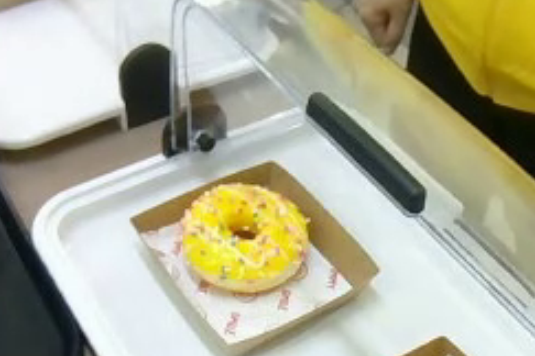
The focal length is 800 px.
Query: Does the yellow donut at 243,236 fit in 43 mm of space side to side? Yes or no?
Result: No.
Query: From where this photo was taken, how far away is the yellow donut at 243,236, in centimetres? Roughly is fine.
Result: The depth is 58 cm.
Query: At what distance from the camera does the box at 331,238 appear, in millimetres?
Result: 600 mm, roughly.
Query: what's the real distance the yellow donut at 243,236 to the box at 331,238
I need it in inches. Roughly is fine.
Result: They're about 3 in apart.
